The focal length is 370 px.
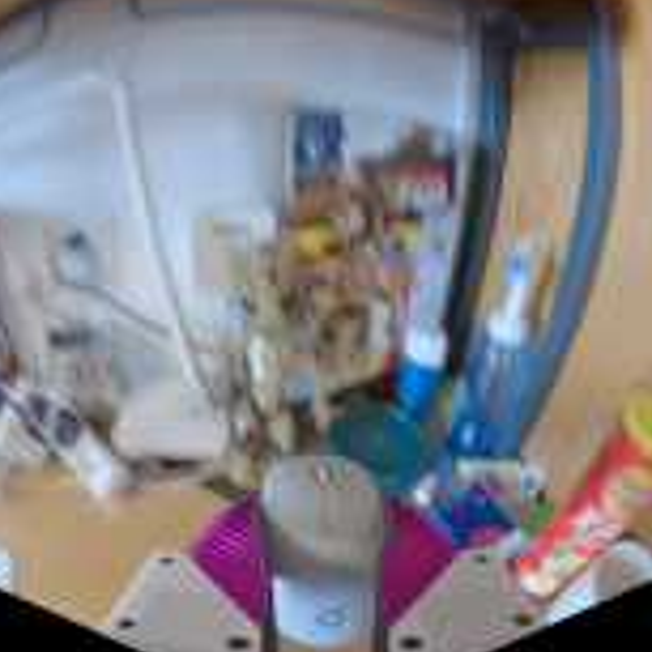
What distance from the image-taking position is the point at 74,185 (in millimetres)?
337

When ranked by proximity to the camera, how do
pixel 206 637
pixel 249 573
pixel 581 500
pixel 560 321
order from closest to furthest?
pixel 206 637, pixel 249 573, pixel 581 500, pixel 560 321

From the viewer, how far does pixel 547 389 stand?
344mm

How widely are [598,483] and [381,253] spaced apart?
0.304 m

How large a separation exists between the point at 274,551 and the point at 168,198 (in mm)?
381

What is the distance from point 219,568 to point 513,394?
36.1cm

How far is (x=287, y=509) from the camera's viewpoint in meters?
0.122

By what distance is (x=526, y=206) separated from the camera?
373 millimetres

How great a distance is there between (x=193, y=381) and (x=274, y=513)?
12.01 inches

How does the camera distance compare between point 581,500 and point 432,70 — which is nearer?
point 581,500

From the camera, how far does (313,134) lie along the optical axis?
318 millimetres

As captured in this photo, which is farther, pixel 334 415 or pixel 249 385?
pixel 334 415

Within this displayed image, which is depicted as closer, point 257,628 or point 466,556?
point 257,628

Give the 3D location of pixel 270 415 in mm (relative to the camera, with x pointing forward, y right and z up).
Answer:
(360, -55, -88)

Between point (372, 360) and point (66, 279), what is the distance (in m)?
0.401

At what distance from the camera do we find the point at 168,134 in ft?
1.124

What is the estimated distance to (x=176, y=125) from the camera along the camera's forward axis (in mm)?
341

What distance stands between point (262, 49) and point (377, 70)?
0.434 ft

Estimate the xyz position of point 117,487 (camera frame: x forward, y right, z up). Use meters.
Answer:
(0.309, -0.212, -0.161)

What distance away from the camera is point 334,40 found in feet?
1.069

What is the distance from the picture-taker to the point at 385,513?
126 mm

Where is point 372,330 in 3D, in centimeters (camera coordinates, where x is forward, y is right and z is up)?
(43.4, 5.5, -0.4)

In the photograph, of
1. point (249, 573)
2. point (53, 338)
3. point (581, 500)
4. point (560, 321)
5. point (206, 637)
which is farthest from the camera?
point (53, 338)
